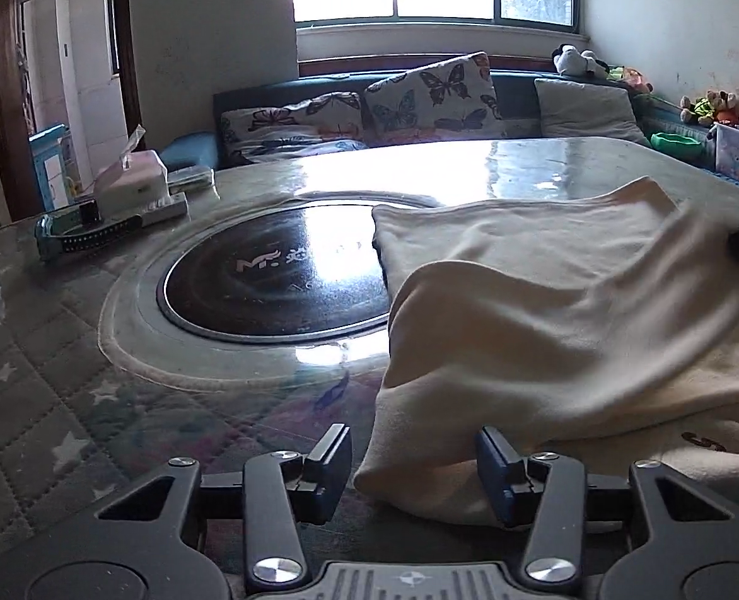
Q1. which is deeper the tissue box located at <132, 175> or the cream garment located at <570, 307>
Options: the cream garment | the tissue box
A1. the tissue box

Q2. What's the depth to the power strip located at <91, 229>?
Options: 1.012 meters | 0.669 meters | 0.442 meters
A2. 0.442 meters

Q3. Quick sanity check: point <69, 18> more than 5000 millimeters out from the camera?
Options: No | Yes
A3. No

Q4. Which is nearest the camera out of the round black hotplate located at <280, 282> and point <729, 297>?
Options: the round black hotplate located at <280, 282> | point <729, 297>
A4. point <729, 297>

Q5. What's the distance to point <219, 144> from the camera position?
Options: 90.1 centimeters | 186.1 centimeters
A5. 186.1 centimeters

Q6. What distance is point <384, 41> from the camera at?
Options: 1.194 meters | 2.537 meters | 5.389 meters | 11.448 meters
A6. 2.537 meters

